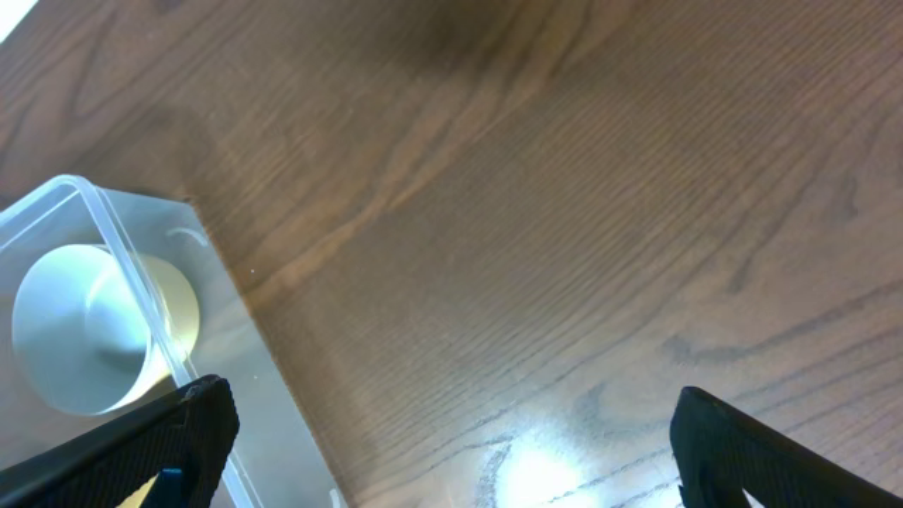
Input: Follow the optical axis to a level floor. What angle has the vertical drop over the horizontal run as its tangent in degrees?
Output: 77
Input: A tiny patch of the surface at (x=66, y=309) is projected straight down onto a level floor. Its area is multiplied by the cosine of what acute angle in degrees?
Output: 74
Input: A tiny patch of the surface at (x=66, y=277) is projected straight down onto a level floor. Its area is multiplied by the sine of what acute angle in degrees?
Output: 27
